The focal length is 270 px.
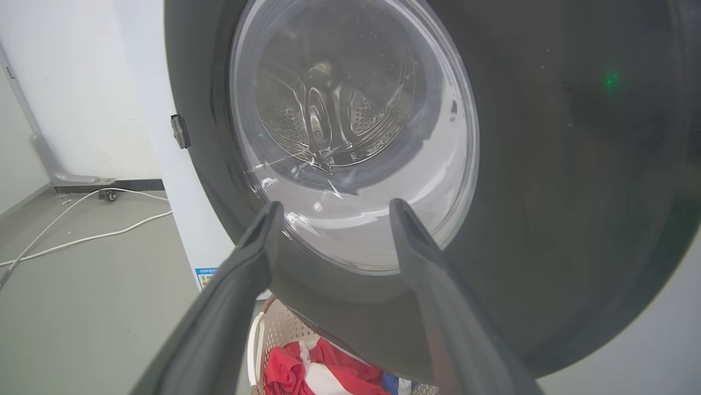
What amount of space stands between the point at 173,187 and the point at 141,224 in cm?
60.8

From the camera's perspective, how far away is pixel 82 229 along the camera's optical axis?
2.815 feet

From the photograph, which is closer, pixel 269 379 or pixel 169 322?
pixel 269 379

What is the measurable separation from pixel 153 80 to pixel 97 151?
874mm

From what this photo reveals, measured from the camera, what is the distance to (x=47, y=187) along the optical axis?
94.6cm

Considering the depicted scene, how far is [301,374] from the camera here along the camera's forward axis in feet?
1.33

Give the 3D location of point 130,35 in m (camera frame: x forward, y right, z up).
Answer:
(0.335, -0.281, 0.199)

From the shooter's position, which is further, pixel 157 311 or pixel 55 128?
pixel 55 128

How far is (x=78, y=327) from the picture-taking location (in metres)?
0.58

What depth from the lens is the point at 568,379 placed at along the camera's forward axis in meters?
0.53

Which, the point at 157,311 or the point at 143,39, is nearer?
the point at 143,39

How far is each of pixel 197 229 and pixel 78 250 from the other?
1.996 ft

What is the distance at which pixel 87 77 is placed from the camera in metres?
0.82

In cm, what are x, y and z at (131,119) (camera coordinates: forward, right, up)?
(91.6, -75.3, 24.7)

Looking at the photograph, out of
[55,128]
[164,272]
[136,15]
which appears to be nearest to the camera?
[136,15]

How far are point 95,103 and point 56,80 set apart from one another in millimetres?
124

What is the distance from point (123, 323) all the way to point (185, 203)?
38.0 cm

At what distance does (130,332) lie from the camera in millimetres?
576

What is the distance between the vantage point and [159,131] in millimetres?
400

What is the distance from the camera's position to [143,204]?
3.266 feet

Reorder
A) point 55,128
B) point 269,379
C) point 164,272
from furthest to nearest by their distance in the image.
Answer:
point 55,128
point 164,272
point 269,379

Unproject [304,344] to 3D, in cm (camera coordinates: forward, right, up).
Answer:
(52.1, -8.5, -29.9)

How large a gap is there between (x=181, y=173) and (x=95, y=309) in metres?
0.49
